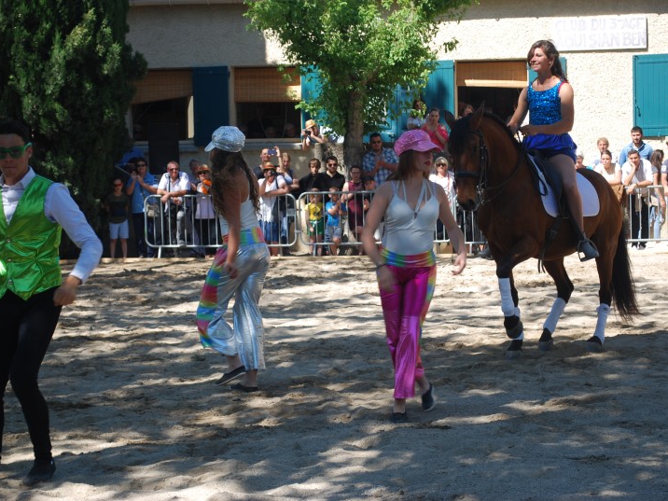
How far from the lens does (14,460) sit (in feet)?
20.8

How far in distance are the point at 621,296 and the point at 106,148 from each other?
10.4m

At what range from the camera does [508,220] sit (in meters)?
9.24

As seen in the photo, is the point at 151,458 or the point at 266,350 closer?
the point at 151,458

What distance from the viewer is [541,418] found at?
702 centimetres

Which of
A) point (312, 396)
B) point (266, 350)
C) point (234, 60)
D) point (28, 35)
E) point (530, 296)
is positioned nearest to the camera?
point (312, 396)

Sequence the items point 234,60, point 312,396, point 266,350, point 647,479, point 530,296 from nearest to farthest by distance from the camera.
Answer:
point 647,479 → point 312,396 → point 266,350 → point 530,296 → point 234,60

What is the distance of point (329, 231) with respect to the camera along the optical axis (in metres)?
17.2

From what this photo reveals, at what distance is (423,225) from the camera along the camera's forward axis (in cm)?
689

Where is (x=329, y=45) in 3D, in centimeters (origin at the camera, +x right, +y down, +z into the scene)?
(-7, -327, 1773)

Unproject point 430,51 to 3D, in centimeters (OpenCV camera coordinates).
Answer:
(165, -339, 1896)

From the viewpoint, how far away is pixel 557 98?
9.35 m

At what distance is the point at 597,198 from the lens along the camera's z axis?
9.96 meters

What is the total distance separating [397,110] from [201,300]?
38.4 ft

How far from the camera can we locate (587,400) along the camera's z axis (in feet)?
24.5

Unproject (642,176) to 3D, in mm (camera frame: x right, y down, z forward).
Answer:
(4802, -1148, 17312)

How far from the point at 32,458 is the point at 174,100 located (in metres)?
16.2

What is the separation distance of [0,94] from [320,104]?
5142 mm

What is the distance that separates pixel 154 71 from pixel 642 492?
58.3ft

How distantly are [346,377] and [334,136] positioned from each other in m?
11.5

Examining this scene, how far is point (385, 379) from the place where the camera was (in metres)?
8.42

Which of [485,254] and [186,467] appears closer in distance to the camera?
[186,467]

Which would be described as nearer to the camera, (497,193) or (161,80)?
(497,193)
